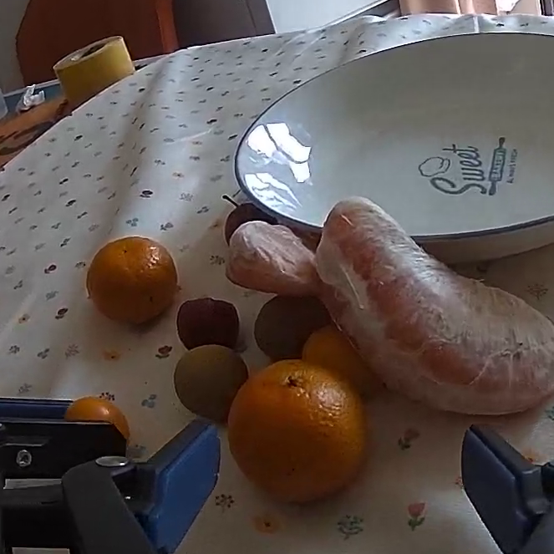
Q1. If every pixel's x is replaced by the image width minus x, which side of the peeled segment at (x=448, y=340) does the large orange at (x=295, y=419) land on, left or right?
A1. Right

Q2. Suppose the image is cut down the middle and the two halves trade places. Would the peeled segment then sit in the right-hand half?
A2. No

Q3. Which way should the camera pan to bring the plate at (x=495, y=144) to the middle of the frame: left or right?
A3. Right

